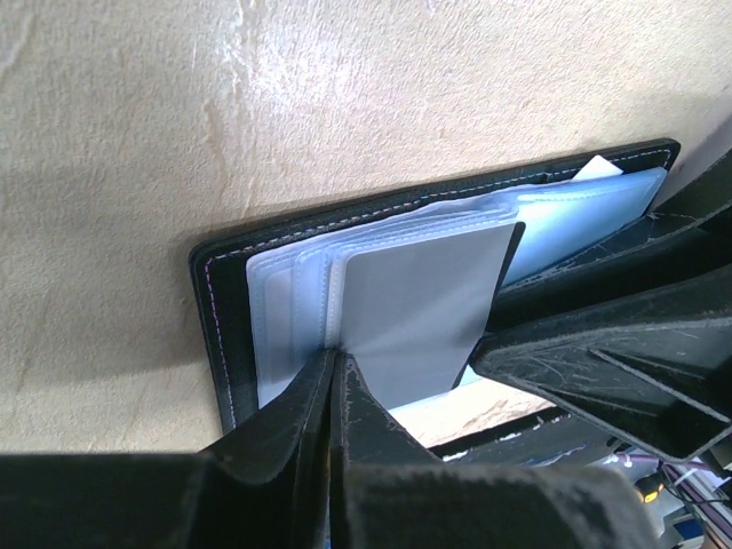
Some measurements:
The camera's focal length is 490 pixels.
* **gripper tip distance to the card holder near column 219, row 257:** 54 millimetres
